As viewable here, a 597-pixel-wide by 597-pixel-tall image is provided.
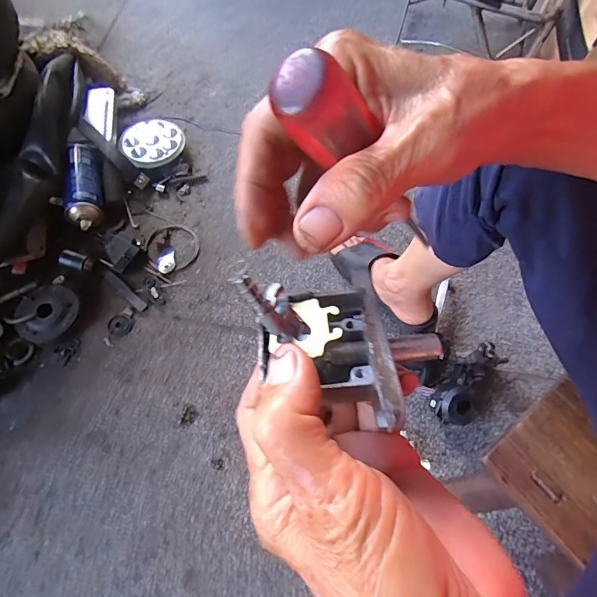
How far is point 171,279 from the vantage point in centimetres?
73.6

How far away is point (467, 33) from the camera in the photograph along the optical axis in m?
1.097

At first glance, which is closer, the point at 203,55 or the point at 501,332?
the point at 501,332

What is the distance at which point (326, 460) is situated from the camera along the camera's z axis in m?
0.121

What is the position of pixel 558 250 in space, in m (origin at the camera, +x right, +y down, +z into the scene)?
(0.203, -0.038, 0.309)

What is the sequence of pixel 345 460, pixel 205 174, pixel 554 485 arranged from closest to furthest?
pixel 345 460, pixel 554 485, pixel 205 174

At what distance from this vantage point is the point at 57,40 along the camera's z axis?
89.1 cm

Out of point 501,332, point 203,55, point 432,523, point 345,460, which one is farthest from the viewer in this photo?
point 203,55

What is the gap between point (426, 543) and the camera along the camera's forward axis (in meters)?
0.117

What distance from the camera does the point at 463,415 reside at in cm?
58.6

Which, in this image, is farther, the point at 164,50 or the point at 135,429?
the point at 164,50

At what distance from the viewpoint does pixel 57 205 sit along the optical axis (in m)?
0.771

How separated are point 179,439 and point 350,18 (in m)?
1.251

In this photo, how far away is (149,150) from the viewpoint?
83.5 cm

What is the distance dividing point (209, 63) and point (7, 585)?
1117 mm

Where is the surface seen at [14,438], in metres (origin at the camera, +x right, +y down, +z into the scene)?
(-0.442, 0.218, 0.615)

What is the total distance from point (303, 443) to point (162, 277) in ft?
2.194

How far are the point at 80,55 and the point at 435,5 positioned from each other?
3.074 ft

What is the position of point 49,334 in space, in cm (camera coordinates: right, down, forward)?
(-41.9, 6.1, 66.5)

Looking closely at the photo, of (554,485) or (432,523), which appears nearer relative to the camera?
(432,523)

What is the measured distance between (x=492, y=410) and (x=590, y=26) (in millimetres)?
838

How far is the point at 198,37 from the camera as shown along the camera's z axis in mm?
1069

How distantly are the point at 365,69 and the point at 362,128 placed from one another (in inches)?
1.13
